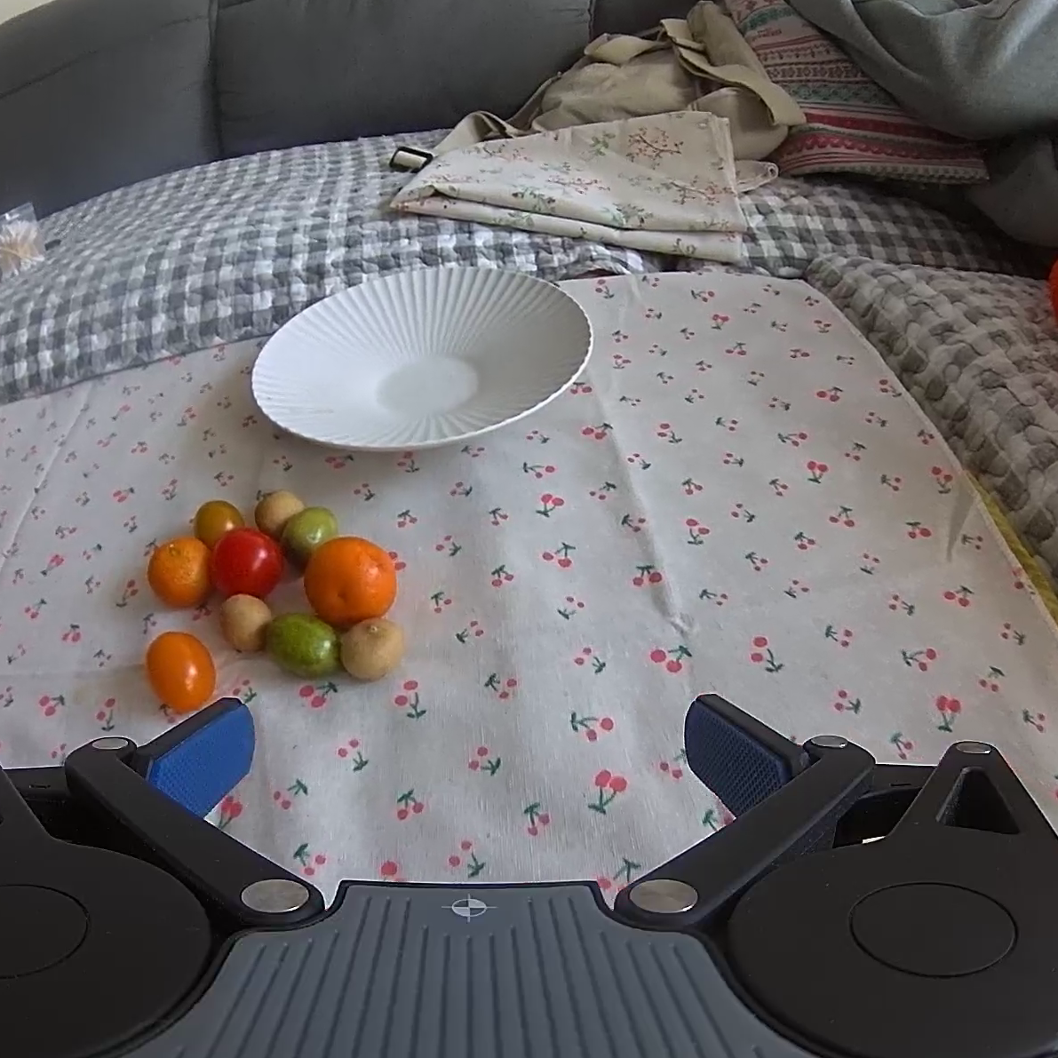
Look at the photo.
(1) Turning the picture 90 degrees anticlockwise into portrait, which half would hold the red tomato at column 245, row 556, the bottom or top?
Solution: bottom
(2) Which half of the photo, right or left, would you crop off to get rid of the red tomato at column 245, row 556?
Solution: left
